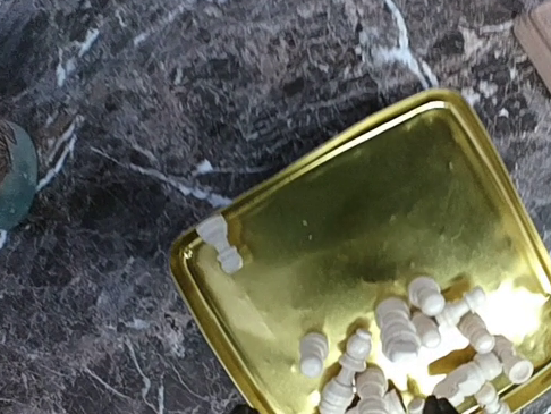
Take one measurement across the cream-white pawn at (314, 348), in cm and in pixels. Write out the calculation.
True size ≈ 2.3 cm
Opposite edges: (314, 332), (314, 377)
Size in the image = 377 - 332 = 45 px
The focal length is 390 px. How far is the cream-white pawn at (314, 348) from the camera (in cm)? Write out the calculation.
Distance = focal length * true size / size in the image = 390 * 2.3 / 45 = 19.9 cm
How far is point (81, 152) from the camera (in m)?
0.201
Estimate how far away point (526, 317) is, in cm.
19.3
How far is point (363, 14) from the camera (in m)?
0.195
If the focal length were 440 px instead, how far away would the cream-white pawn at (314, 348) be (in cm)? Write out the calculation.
Distance = focal length * true size / size in the image = 440 * 2.3 / 45 = 22.5 cm
